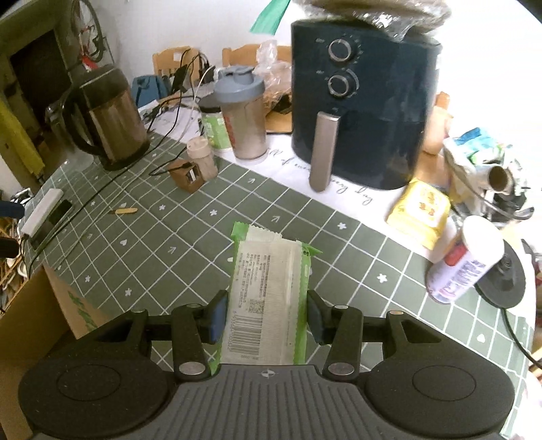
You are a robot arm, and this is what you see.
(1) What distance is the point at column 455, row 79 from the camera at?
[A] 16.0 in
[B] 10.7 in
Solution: A
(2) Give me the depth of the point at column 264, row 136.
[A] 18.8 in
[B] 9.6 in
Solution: A
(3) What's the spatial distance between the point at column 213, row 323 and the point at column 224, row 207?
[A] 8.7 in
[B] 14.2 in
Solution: B
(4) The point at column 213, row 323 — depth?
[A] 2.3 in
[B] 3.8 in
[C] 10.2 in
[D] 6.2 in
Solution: B
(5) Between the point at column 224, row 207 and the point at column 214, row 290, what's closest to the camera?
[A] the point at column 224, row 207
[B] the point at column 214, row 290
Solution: B
